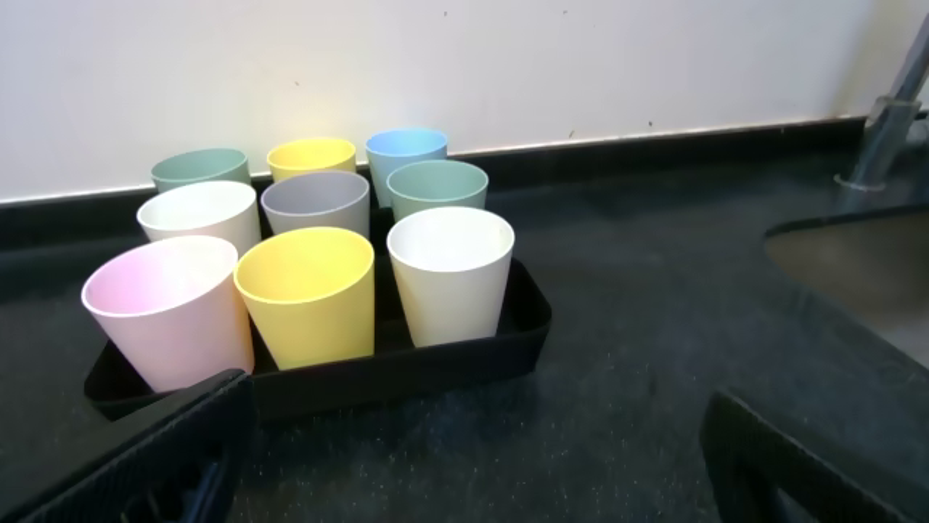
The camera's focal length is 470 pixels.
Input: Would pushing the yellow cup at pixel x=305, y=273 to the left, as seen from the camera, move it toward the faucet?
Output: no
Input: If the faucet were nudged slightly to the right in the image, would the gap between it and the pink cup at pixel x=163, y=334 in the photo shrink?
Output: no
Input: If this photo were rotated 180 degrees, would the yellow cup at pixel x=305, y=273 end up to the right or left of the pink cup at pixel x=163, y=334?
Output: left
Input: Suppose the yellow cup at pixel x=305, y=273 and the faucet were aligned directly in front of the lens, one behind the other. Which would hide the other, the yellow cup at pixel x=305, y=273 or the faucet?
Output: the yellow cup
